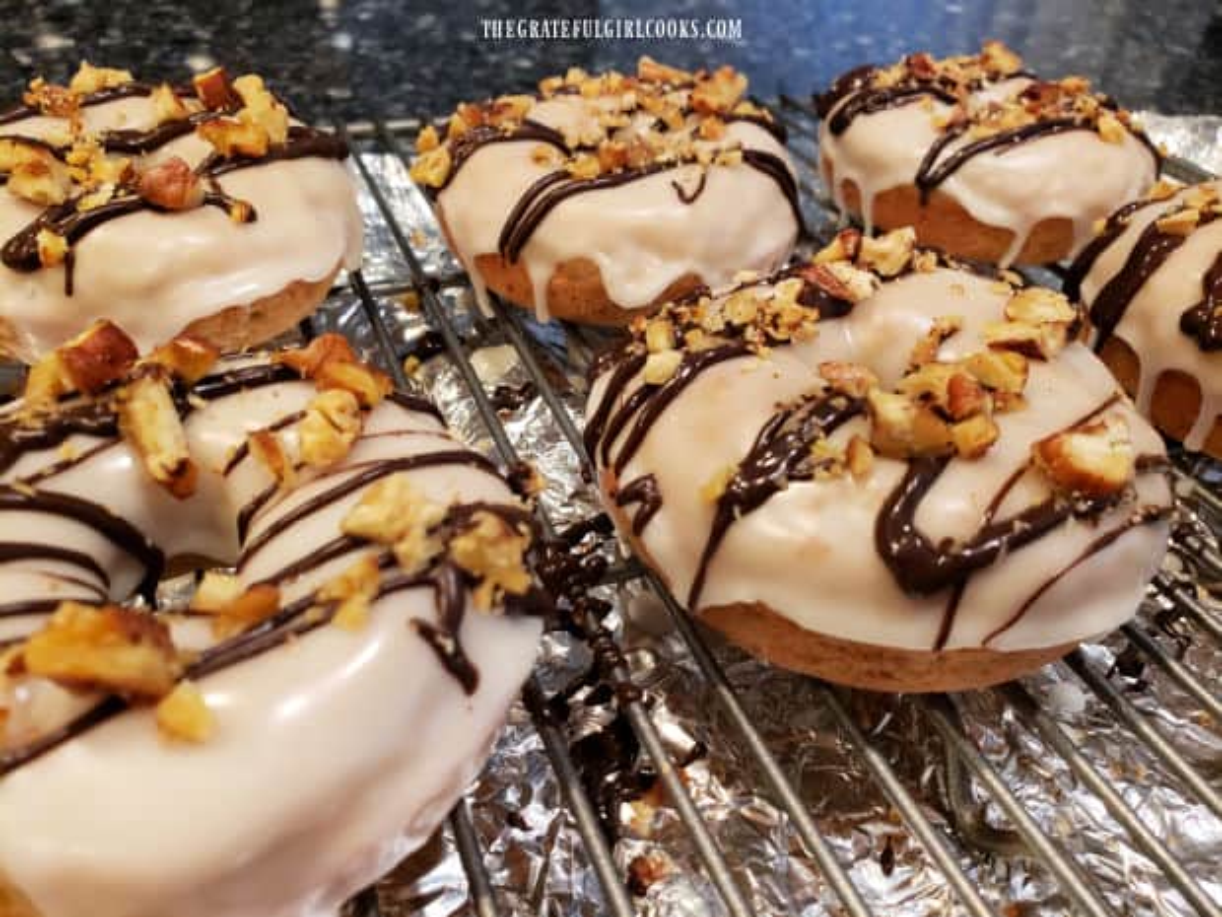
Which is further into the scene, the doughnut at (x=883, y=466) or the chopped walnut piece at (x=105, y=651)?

The doughnut sits farther back.

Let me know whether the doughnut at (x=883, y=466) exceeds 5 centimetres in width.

Yes.

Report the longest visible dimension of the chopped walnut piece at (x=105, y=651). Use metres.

It measures roughly 0.017 metres.

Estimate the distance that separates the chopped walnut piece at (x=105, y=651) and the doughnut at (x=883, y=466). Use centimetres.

I get 10.6 centimetres.

